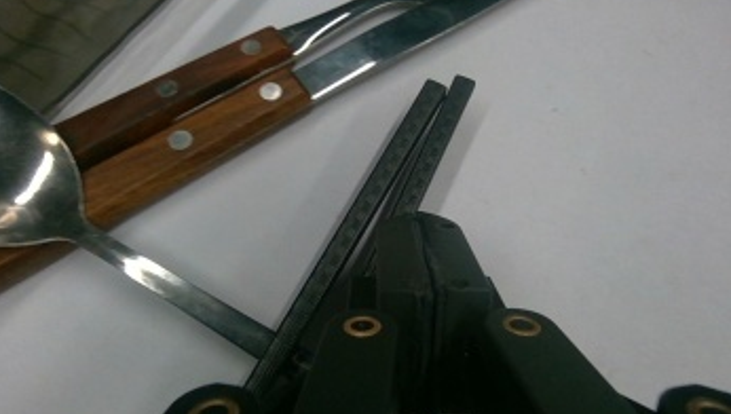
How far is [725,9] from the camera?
0.155 meters

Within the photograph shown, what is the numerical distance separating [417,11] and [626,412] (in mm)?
131

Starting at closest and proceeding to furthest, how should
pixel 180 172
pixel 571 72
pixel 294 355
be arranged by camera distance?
pixel 294 355
pixel 180 172
pixel 571 72

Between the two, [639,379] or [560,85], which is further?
[560,85]

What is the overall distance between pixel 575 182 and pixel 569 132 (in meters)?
0.017

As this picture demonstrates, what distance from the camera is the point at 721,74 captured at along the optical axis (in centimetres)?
14.2

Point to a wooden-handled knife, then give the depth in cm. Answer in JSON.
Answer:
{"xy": [241, 117], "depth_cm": 12.7}

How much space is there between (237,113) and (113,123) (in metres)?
0.033

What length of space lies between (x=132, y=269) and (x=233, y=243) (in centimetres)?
2.4

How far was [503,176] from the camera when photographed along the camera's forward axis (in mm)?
127

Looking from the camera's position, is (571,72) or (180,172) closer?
(180,172)

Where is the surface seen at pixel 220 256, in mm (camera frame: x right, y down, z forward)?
(-37, 13, 118)

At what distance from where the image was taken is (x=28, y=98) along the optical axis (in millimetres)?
129

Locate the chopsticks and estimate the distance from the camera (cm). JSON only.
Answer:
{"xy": [389, 167], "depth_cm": 10.9}

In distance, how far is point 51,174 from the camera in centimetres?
11.0

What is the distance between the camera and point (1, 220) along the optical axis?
104 millimetres

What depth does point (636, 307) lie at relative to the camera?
0.110 meters

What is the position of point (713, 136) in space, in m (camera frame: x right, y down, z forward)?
(0.102, -0.021, 0.132)

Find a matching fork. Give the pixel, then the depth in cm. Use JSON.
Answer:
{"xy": [199, 72], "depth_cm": 13.3}

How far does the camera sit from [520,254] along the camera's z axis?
117 millimetres
